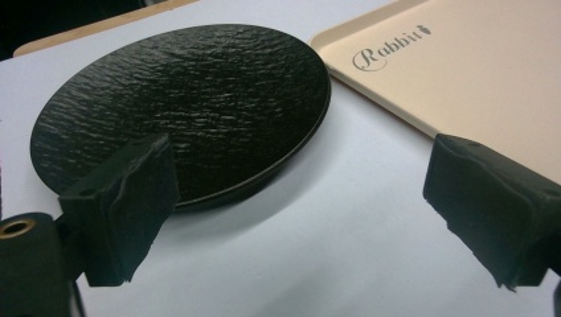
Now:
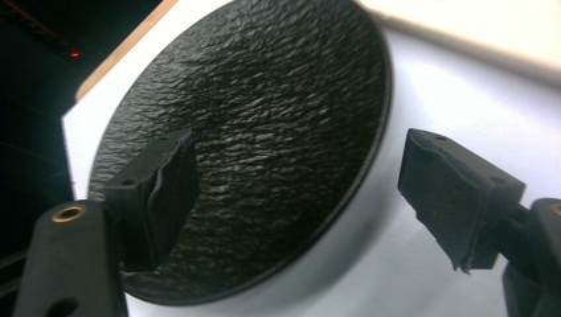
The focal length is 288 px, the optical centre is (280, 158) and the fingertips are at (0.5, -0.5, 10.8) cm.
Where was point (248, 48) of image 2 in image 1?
[226, 59]
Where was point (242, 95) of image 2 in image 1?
[214, 88]
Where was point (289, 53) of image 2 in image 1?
[259, 71]
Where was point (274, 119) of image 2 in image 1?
[238, 109]
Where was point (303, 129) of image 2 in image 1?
[261, 118]
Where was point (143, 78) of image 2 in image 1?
[123, 51]
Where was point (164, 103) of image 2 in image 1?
[138, 76]
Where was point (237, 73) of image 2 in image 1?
[213, 73]
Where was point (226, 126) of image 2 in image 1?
[196, 105]
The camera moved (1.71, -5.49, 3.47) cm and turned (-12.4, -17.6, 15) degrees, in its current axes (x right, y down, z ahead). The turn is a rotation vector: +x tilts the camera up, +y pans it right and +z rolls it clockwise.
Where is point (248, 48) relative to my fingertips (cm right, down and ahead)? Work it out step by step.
In image 1: (226, 59)
Lens distortion: small
With the camera's turn undone = (226, 59) rotated by (12.4, 17.6, -15) degrees = (279, -6)
Disparity in y = -6 - 48 = -54 px
Pixels from centre = -6 - 158 = -164 px
Depth = (focal length · move down - pixels from centre · move ahead) / disparity = (288 · (-5.49) - (-164) · 3.47) / (-54) = (-1581.12 - (-569.08)) / (-54) = -1012.04 / (-54) = 18.7 cm
Right of the camera = (x - centre x) · depth / focal length = (248 - 280) · 18.7 / 288 = -2.1 cm
Down from the camera = (y - centre y) · depth / focal length = (48 - 158) · 18.7 / 288 = -7.1 cm
Offset = (right, down, depth) - fingertips = (-2.1, -7.1, 18.7) - (0.5, -0.5, 10.8) = (-2.6, -6.6, 7.9) cm
Between the fingers? no
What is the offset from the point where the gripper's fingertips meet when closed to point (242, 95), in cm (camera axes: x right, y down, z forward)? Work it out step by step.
In image 1: (214, 88)
Lens distortion: small
With the camera's turn undone = (214, 88) rotated by (12.4, 17.6, -15) degrees = (277, 30)
Disparity in y = 30 - 95 = -65 px
Pixels from centre = 30 - 158 = -128 px
Depth = (focal length · move down - pixels from centre · move ahead) / disparity = (288 · (-5.49) - (-128) · 3.47) / (-65) = (-1581.12 - (-444.16)) / (-65) = -1136.96 / (-65) = 17.5 cm
Right of the camera = (x - centre x) · depth / focal length = (242 - 280) · 17.5 / 288 = -2.3 cm
Down from the camera = (y - centre y) · depth / focal length = (95 - 158) · 17.5 / 288 = -3.8 cm
Offset = (right, down, depth) - fingertips = (-2.3, -3.8, 17.5) - (0.5, -0.5, 10.8) = (-2.8, -3.3, 6.7) cm
Between the fingers? no
